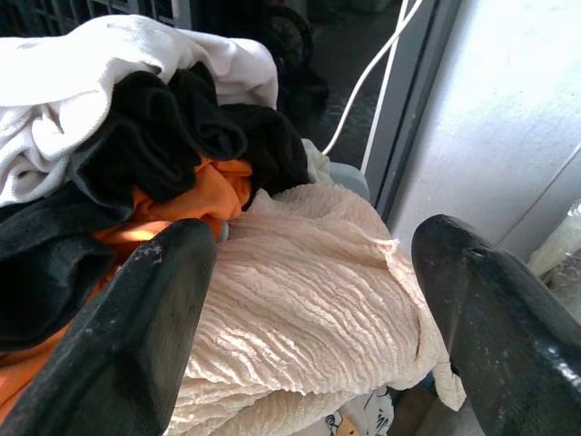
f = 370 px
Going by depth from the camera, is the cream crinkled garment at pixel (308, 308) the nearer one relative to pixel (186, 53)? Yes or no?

Yes

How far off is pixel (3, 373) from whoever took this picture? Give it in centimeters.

11.6

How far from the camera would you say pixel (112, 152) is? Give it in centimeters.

13.1

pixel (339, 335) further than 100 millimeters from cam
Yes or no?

Yes

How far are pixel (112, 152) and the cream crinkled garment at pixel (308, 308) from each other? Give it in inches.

3.7

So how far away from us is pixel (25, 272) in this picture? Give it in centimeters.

11.8

